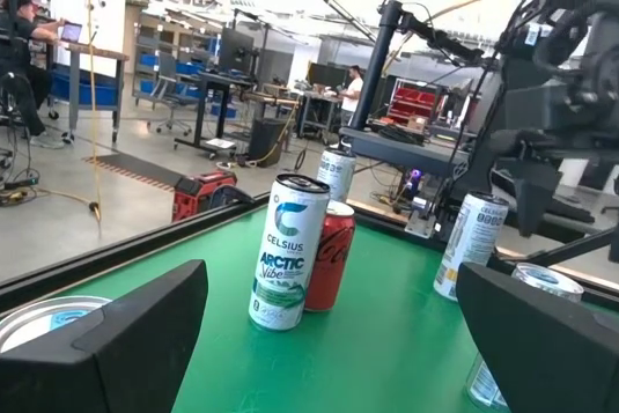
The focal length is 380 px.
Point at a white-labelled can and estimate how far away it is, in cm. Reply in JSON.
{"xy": [338, 161], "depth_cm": 58.8}
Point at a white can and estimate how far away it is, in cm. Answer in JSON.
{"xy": [300, 194], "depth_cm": 33.3}
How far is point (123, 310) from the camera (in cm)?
7.3
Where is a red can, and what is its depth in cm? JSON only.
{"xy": [338, 230], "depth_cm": 39.9}
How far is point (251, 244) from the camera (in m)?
0.56
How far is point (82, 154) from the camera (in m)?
3.12
